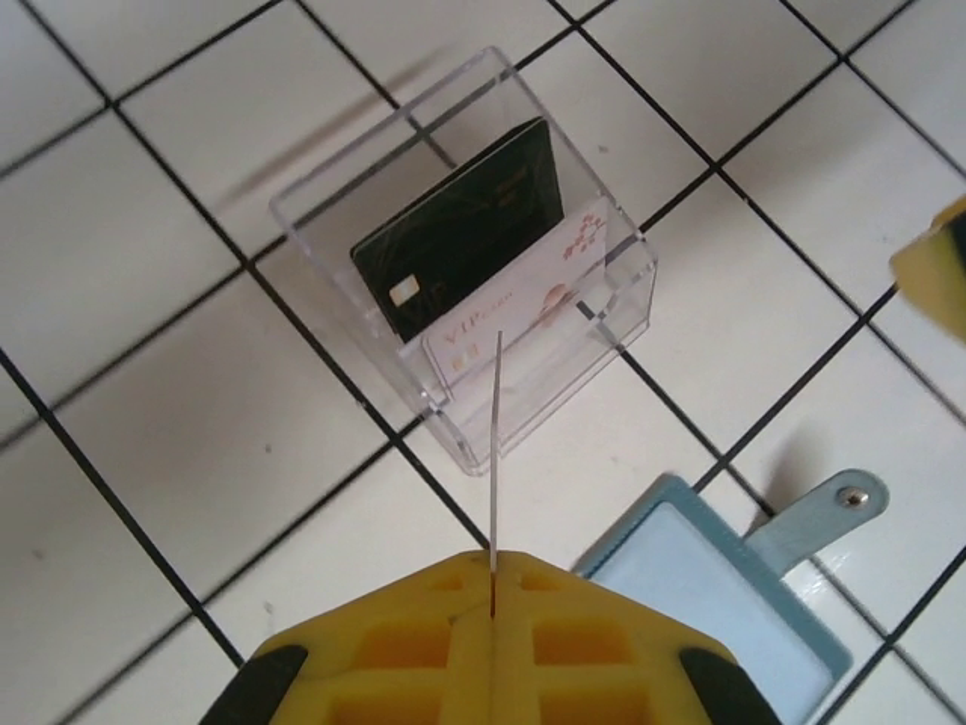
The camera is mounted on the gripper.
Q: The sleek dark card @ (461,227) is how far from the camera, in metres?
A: 0.220
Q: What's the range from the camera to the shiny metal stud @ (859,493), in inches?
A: 9.1
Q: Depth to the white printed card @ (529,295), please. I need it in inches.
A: 9.0
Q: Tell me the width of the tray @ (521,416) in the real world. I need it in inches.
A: 4.6
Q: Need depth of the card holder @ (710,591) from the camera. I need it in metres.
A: 0.243
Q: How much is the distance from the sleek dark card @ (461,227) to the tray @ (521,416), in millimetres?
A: 83
